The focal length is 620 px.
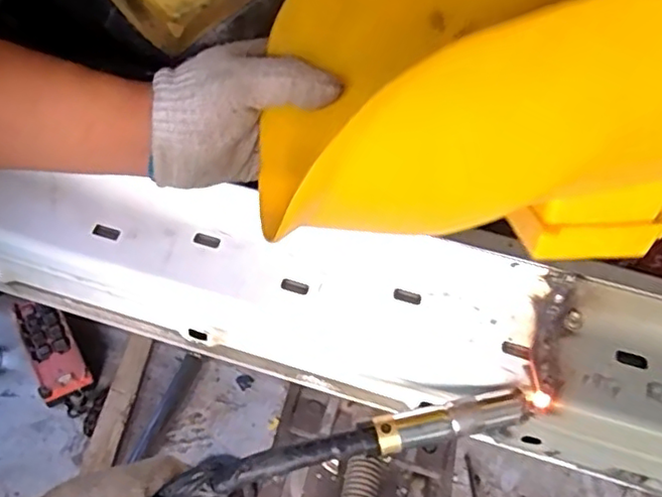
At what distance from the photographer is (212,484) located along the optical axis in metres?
0.41

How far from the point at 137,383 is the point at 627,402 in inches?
24.91

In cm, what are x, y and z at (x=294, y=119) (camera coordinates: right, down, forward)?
(-2.4, -8.3, 40.5)

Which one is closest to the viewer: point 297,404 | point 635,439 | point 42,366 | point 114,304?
point 635,439

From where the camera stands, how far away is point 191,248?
45.5 cm

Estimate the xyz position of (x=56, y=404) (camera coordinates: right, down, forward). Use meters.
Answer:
(-0.377, 0.215, 0.813)

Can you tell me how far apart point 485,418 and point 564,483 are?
550 millimetres

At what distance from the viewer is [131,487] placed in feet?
1.37

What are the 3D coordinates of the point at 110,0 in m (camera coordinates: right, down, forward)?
(-0.186, -0.209, 0.517)

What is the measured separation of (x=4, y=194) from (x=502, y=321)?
378 mm

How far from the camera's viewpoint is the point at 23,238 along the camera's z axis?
439 millimetres

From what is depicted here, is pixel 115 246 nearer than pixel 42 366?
Yes

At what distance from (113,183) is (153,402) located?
1.501 feet

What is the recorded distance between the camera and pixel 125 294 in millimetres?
457

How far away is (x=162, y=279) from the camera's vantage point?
437mm

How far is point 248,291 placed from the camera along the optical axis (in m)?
0.44

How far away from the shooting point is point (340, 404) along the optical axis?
58.9 cm

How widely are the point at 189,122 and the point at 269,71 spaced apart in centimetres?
5.9

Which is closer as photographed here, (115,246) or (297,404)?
(115,246)

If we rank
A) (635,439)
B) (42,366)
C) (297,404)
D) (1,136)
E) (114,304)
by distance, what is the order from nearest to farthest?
(1,136)
(635,439)
(114,304)
(297,404)
(42,366)

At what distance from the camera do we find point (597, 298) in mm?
450

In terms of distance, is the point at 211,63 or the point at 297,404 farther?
the point at 297,404

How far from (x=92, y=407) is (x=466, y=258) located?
0.60 m
